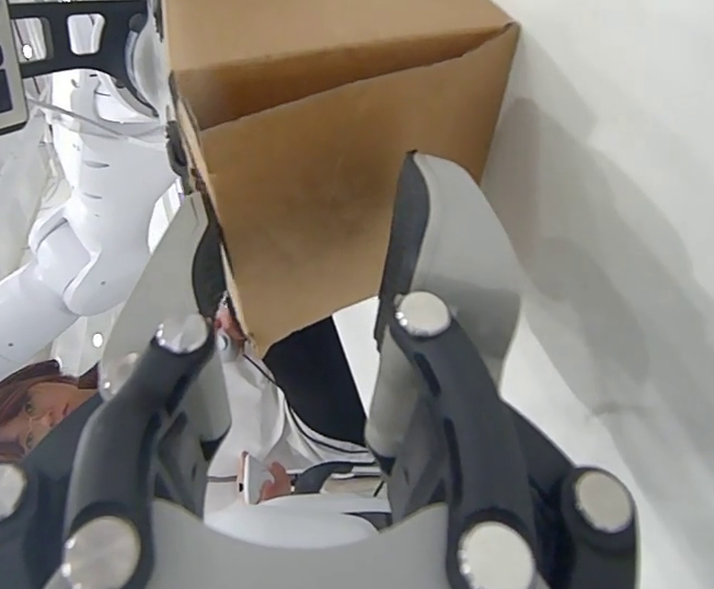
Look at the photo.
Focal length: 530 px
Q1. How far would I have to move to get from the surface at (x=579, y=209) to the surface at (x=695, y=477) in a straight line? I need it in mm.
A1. Estimated: 53 mm.

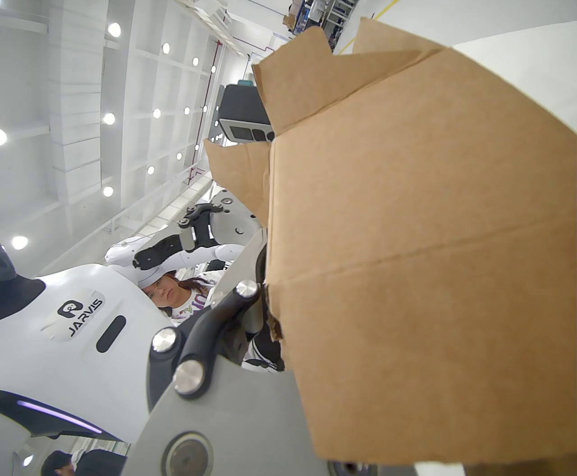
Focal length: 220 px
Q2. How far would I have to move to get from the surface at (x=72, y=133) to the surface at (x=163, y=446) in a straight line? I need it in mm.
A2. Estimated: 5401 mm.

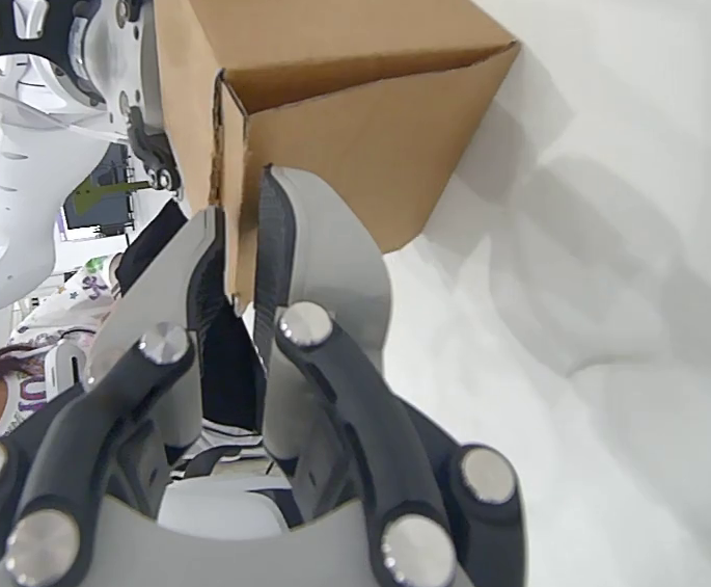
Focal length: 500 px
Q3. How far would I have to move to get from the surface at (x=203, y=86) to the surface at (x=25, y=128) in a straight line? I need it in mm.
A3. Estimated: 287 mm.

